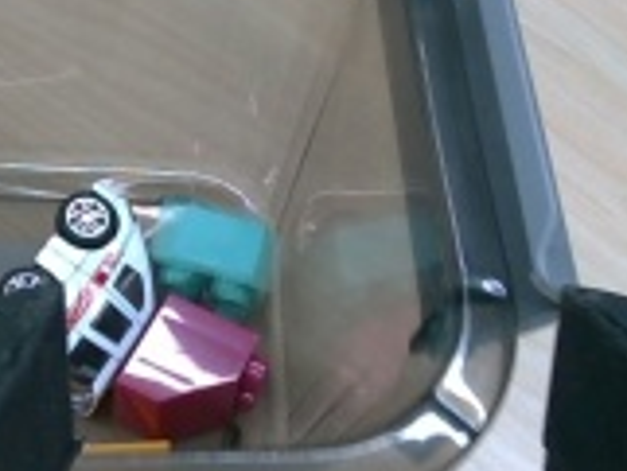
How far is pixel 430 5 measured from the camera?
0.581 feet

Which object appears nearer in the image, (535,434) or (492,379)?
(492,379)

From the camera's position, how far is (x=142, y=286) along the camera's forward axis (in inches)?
9.10

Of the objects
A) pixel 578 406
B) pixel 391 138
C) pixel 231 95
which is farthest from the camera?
pixel 231 95

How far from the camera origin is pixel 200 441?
23.3cm

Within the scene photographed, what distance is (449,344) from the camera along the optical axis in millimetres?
138

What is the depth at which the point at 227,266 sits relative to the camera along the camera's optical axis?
25.4cm

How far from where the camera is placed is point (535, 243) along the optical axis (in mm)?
145

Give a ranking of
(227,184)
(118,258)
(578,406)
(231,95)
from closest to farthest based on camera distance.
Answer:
(578,406) → (118,258) → (231,95) → (227,184)

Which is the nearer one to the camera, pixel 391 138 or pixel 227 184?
pixel 391 138

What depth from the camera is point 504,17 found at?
0.17m

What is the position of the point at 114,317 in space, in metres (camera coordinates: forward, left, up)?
(0.225, 0.054, -0.022)

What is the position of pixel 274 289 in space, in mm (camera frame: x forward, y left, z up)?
(276, 13, -18)

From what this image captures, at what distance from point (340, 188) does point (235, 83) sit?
0.217 feet

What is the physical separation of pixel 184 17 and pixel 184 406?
0.11 m

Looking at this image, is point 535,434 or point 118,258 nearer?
point 118,258

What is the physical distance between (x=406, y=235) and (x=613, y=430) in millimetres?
82

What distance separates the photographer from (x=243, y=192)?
29.7cm

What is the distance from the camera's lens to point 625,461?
0.286 ft

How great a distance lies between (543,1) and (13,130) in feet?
0.74

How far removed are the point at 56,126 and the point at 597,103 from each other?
8.29 inches

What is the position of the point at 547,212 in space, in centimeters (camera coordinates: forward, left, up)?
(14.9, -3.9, 0.4)

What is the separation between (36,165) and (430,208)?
178mm
